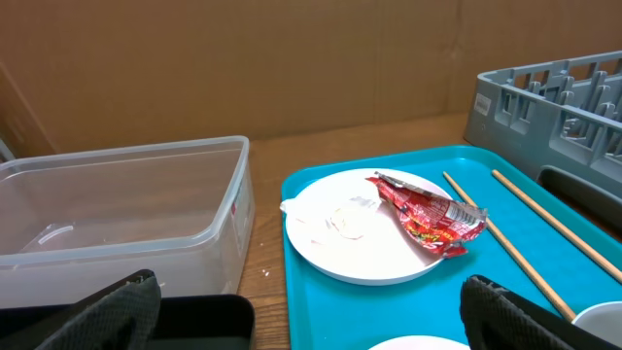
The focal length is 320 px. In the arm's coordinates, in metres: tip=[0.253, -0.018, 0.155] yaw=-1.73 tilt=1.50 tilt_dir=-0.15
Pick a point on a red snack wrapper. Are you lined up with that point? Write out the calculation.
Red snack wrapper: at (443, 223)
Going straight down, the gripper lands: below the image
Error right in the image ~ 0.117 m
Error up in the image ~ 0.179 m
Image right, in the arm's axes = (cos(yaw), sin(yaw)) = (cos(-1.73), sin(-1.73)) = (-0.159, -0.987)
Image up, in the arm's axes = (-sin(yaw), cos(yaw)) = (0.987, -0.159)
Move = error right * image right + error up * image up = 0.117 * (-0.159, -0.987) + 0.179 * (0.987, -0.159) = (0.158, -0.144) m
Goal = tip + move = (0.253, -0.018) + (0.158, -0.144) = (0.411, -0.162) m
Distance to move = sqrt(0.158**2 + (-0.144)**2) = 0.214 m
Lined up (within 0.02 m)? 0.214 >= 0.02, so no
